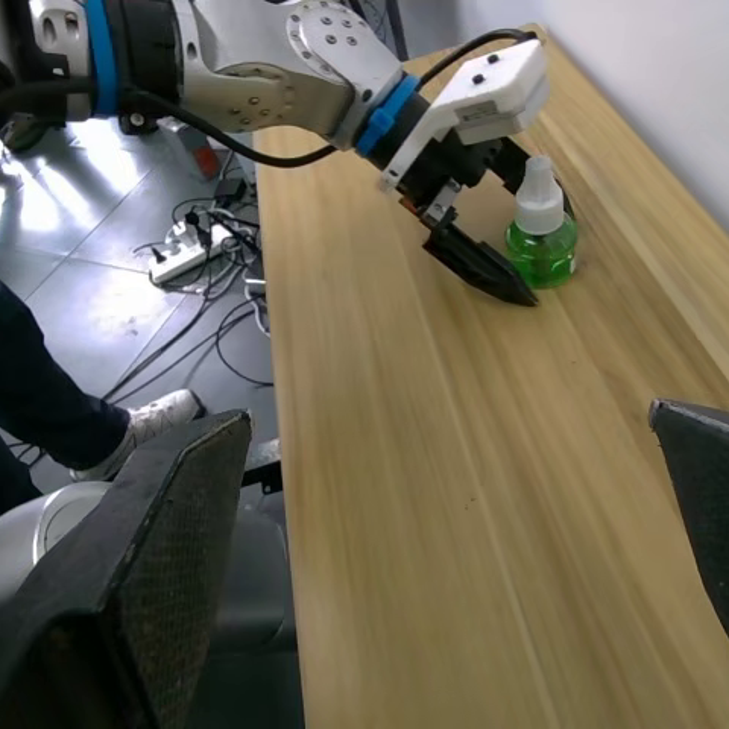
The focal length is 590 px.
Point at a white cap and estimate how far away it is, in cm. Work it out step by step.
Pixel: (541, 213)
Edge pixels: (539, 157), (539, 234)
Span in the image = 234 - 157 = 77 px
True span ~ 4.4 cm
Distance from the camera = focal length * true span / span in the image = 590 * 4.4 / 77 = 33.7 cm
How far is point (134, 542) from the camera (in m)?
0.063
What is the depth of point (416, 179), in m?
0.327
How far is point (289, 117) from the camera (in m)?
0.320
